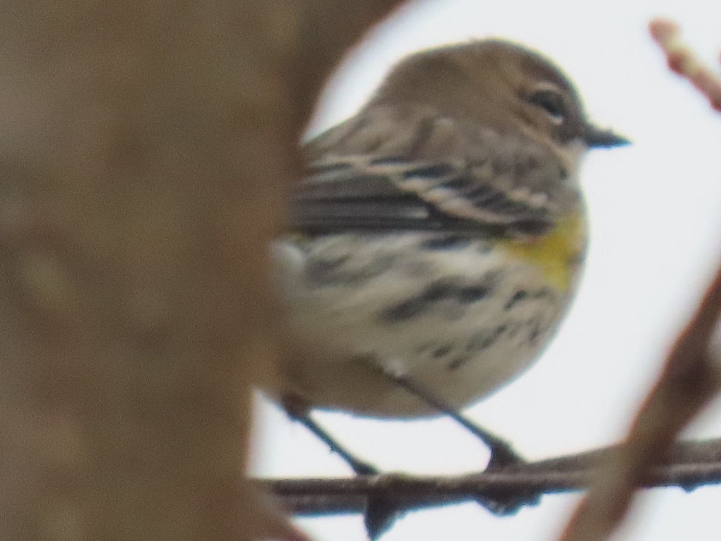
1. Tell me the distance from the viewpoint to the small songbird.
A. 0.58 metres
B. 0.34 metres
B
2. I'd like the distance from the camera to the spot at pixel (357, 249).
A. 0.70 metres
B. 0.33 metres
B
3. Find the distance between the spot at pixel (208, 296) and the camera.
A. 0.13 metres
B. 0.19 metres
C. 0.28 metres
B
4. Distance of the spot at pixel (231, 145) from camera < 0.09 metres?
A. No
B. Yes
A
5. Distance of the spot at pixel (231, 145) relative to the small songbird at (435, 233)?
A. 0.10 metres
B. 0.16 metres
B
